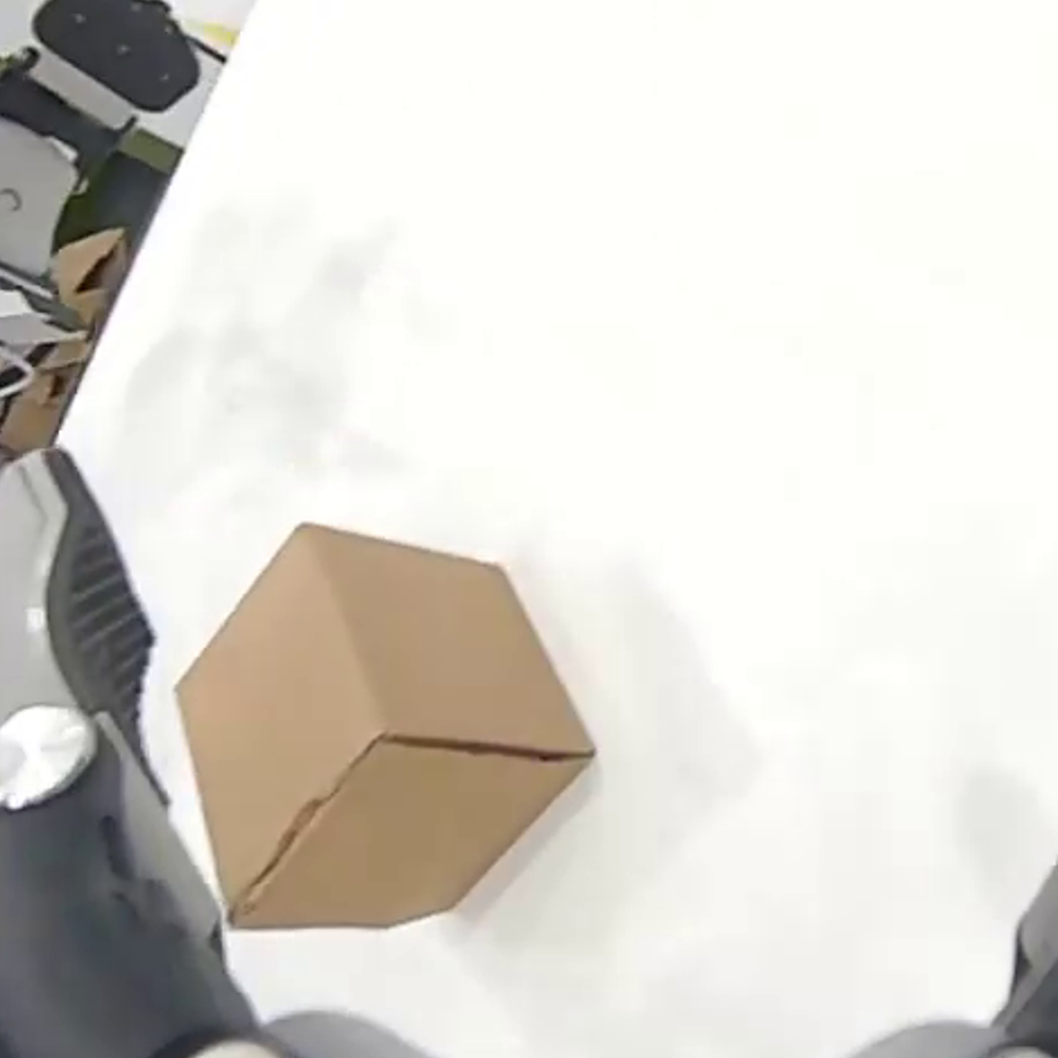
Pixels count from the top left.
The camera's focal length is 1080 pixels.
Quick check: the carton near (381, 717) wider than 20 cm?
No
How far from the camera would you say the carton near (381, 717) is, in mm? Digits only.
279
